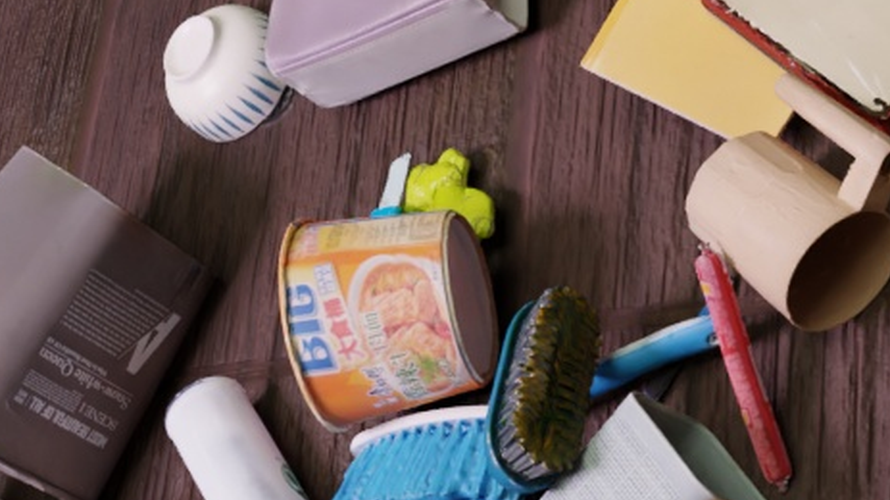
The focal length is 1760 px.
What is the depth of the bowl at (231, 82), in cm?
147.9
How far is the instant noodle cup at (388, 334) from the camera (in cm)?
119.2
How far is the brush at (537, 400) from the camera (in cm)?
108.0
